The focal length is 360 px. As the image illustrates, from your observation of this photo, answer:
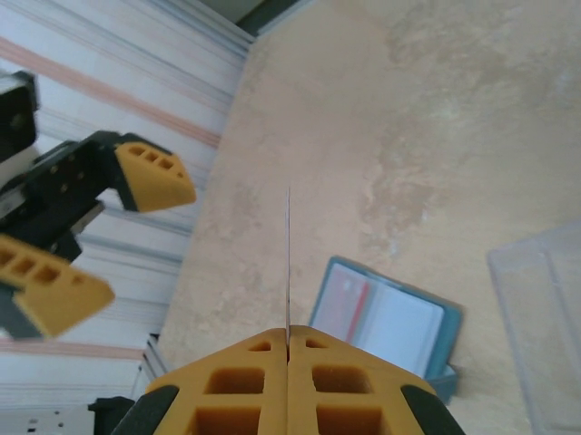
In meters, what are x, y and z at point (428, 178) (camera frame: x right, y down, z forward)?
(0.130, -0.035, 0.331)

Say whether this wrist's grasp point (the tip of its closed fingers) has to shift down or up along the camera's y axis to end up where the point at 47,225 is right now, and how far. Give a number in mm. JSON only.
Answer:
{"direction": "up", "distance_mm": 27}

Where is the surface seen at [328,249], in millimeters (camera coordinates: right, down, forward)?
(46, 40, 414)

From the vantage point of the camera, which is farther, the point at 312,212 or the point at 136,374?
the point at 136,374

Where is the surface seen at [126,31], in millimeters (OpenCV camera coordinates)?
(-331, -377, 725)

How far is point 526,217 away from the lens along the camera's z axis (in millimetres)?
254

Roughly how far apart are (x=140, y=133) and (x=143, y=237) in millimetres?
226

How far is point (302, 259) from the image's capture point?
0.446m

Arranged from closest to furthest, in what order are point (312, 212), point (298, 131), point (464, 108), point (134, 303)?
point (464, 108), point (312, 212), point (298, 131), point (134, 303)

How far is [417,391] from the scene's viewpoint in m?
0.062

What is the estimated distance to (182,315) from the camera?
703 millimetres

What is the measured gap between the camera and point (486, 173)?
11.29 inches

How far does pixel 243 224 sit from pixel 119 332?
0.422 meters

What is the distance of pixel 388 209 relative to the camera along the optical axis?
35.9cm

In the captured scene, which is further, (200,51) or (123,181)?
(200,51)

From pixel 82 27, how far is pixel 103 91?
11.9cm

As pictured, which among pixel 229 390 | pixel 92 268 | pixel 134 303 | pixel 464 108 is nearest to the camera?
pixel 229 390

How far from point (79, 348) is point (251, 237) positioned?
479 mm

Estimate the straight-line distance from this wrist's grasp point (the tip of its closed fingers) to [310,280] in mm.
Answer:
332

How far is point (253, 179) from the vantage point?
61.5 centimetres

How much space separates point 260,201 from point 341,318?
26.8 cm

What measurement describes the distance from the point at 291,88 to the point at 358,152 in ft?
0.786

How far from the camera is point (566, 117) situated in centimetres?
25.1

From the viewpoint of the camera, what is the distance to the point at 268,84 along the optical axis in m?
0.683

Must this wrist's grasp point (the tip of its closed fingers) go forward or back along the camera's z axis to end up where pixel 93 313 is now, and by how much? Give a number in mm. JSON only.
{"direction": "forward", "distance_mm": 90}

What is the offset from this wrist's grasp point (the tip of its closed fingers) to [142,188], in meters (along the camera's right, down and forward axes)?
(-0.110, -0.054, 0.174)

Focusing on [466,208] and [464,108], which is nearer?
[466,208]
